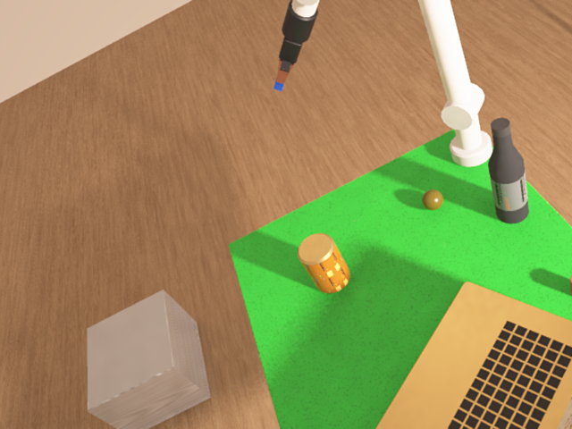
(1) Need the closer of the ball at (432, 199) and the bottle at (507, 175) to the camera.
Solution: the bottle
(2) Camera distance of the point at (318, 123)? In millimeters, please.
Solution: 2940 millimetres
(3) Could you check which is nearer to the camera, the point at (519, 338) or the point at (239, 178)?
Solution: the point at (519, 338)
(4) Please report the distance between the lens and the can at (323, 263). In millimeters, please.
Solution: 1009 millimetres
